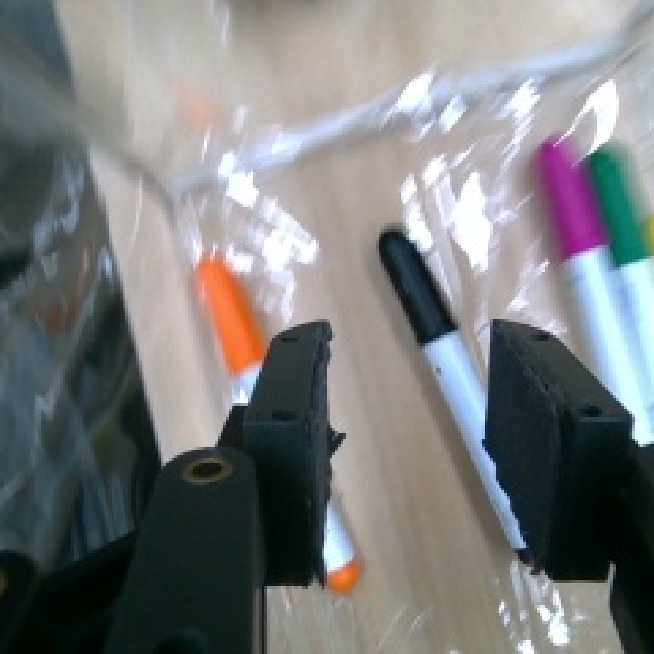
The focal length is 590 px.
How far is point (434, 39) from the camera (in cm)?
24.4
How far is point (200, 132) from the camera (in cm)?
24.2
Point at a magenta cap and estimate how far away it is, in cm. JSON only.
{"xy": [579, 224], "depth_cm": 22.0}
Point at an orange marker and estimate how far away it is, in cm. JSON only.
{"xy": [224, 301], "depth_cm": 22.3}
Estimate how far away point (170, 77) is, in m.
0.245
